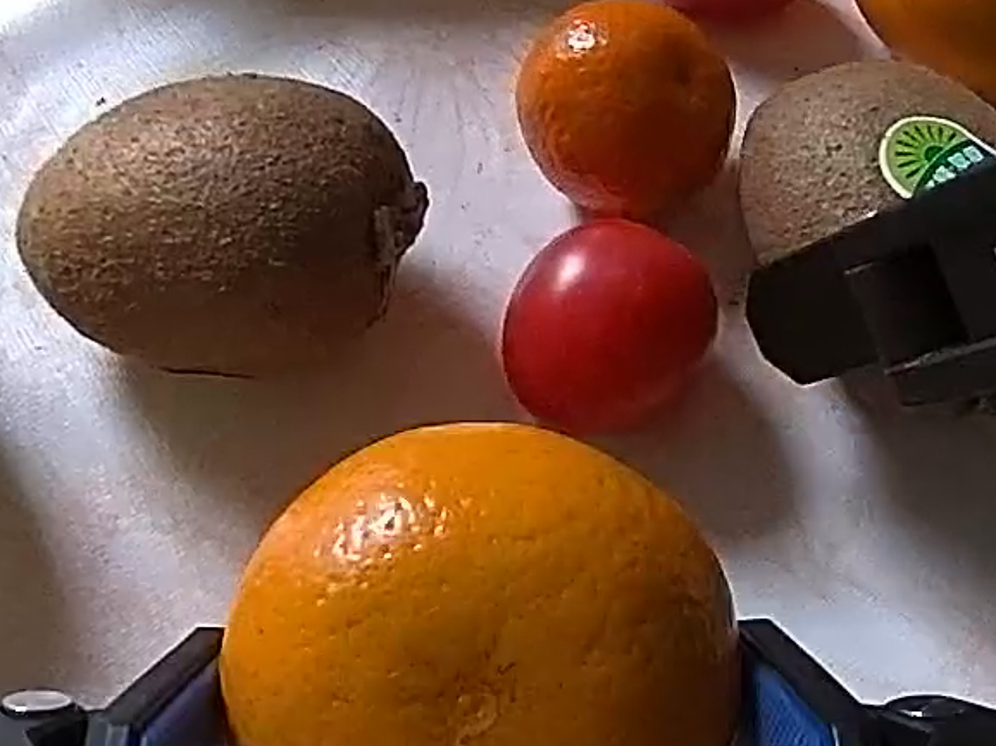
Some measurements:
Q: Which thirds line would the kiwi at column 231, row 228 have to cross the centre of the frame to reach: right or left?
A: right
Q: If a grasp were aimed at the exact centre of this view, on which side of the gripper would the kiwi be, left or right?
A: left
